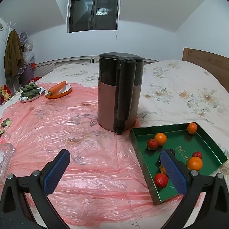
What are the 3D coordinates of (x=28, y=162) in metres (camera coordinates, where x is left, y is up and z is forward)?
(0.228, -0.125, 0.196)

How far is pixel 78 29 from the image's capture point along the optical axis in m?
1.477

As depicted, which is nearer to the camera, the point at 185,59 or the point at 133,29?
the point at 185,59

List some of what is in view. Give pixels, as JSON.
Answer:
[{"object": "green tray", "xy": [211, 141]}]

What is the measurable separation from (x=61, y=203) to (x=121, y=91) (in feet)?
0.855

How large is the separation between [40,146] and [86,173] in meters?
0.167

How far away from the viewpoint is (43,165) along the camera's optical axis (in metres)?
0.199

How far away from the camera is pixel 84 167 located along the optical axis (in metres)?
0.217

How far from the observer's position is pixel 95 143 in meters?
0.290

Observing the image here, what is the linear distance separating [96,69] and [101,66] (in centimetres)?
88.4

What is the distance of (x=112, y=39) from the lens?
1.622 metres

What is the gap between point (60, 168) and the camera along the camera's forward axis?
7.8cm

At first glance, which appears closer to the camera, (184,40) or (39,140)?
(39,140)

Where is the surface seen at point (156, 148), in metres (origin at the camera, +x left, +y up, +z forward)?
(-0.114, -0.092, 0.269)

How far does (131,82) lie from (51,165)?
197mm

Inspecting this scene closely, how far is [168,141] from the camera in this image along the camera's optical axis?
1.009 feet

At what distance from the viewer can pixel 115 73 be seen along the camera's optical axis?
25.7 cm
